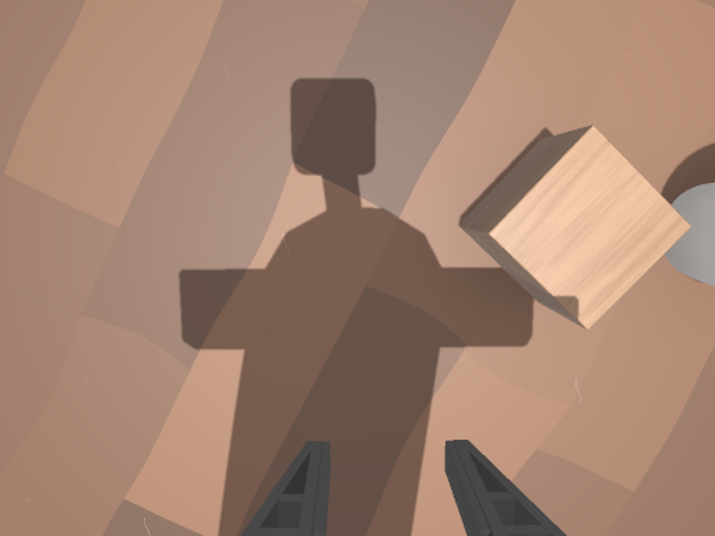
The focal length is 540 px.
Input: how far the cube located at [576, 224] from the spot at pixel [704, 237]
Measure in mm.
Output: It comes to 65 mm.
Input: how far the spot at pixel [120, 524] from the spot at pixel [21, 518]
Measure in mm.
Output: It comes to 50 mm.
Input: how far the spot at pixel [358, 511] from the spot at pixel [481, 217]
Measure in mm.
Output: It comes to 162 mm.
